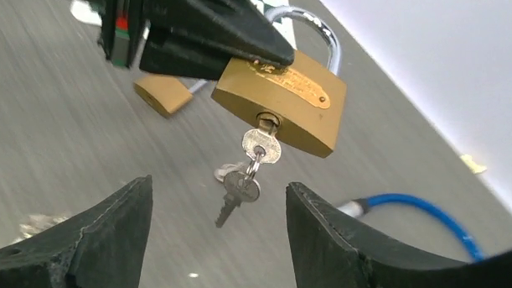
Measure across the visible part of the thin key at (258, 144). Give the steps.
Actual size ≈ 2.0 cm
Edge pixels: (243, 137), (280, 156)
Apparent size = √((280 - 243)² + (156 - 137)²) = 42 px
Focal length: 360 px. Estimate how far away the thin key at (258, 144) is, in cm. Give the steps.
Distance from the camera = focal length × actual size / apparent size = 360 × 2.0 / 42 = 17.1 cm
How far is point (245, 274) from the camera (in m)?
0.360
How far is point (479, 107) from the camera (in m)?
0.586
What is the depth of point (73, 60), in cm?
42.3
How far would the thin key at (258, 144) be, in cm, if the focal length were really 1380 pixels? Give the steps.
Distance from the camera = focal length × actual size / apparent size = 1380 × 2.0 / 42 = 65.7 cm
